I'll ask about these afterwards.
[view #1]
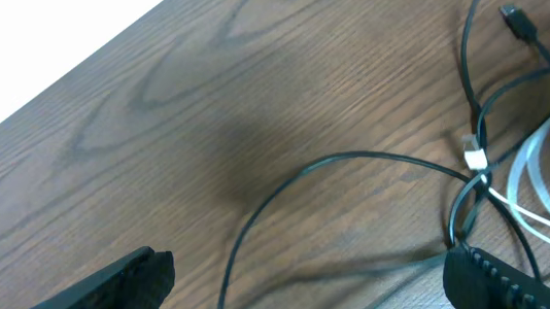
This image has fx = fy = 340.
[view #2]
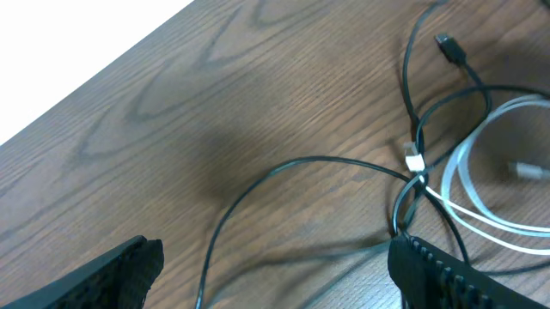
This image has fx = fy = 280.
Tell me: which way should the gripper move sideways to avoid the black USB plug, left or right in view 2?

left

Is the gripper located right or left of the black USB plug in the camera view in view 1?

left

